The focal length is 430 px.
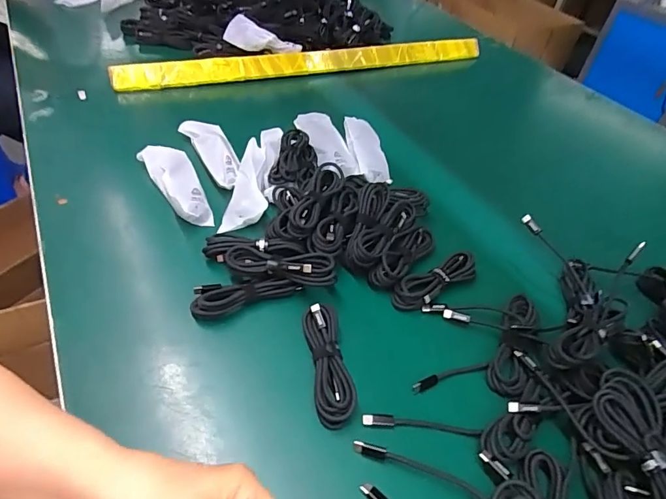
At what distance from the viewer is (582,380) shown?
374mm

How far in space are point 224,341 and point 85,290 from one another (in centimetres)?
24.2

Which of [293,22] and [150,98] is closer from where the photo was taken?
[150,98]

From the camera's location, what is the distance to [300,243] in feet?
1.507

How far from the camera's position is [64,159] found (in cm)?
64.8

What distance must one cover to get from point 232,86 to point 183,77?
8.3 cm

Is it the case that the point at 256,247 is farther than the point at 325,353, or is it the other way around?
the point at 256,247

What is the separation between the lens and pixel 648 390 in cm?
34.2

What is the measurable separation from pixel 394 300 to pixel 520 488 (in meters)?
0.194

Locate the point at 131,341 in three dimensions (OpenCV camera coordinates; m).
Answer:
(-0.340, 0.156, 0.721)

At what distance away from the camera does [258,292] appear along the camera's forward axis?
43.3 cm

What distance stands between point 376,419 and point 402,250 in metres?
0.189

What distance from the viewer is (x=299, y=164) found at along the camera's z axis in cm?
57.4

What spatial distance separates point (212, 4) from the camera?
923mm

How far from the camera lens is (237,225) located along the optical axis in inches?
19.55

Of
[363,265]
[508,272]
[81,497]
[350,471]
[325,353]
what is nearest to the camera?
[81,497]

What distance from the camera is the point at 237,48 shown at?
78.4cm

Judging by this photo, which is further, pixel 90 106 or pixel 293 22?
pixel 293 22

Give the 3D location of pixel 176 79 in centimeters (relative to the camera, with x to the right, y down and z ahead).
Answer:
(-26.7, -29.0, 72.9)

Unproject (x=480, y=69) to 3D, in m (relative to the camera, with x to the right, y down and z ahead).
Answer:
(0.318, -0.389, 0.923)

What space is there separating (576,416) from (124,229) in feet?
2.209

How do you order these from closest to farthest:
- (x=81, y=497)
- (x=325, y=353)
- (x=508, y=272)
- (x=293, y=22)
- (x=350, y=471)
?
(x=81, y=497) < (x=350, y=471) < (x=325, y=353) < (x=508, y=272) < (x=293, y=22)

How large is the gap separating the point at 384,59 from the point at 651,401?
2.449 feet
